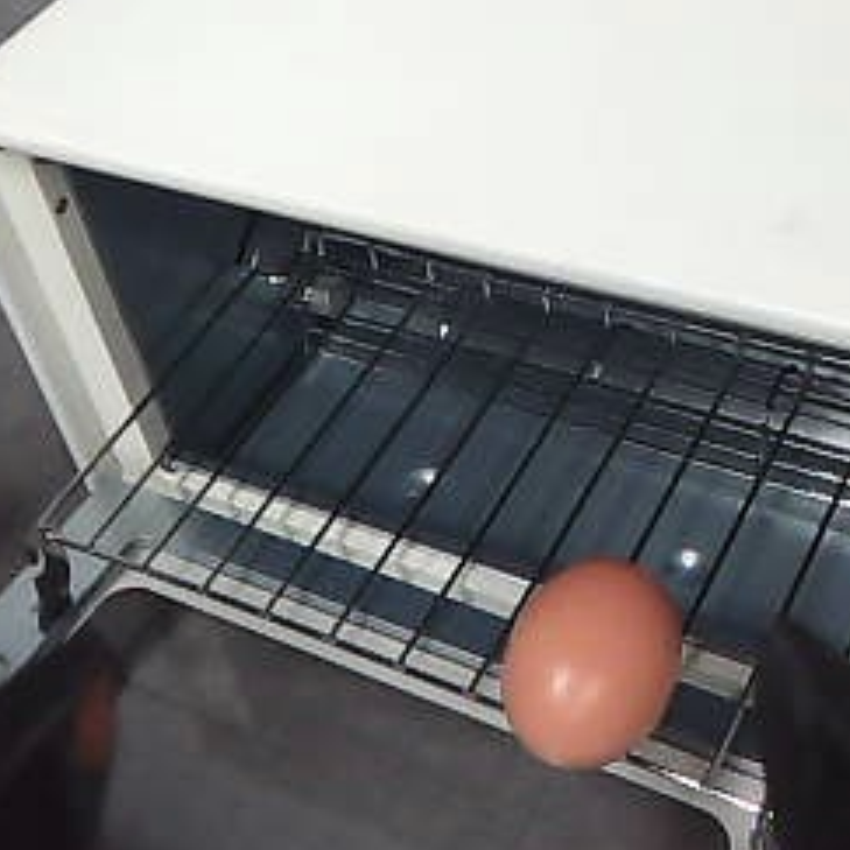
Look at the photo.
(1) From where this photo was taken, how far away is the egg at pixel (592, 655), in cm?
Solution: 41.4 cm
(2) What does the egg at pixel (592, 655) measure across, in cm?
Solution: 4.7 cm
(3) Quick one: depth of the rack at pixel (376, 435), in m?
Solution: 0.595 m
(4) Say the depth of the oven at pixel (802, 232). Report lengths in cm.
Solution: 36.3 cm
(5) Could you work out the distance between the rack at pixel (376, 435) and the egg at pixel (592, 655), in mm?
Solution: 197 mm
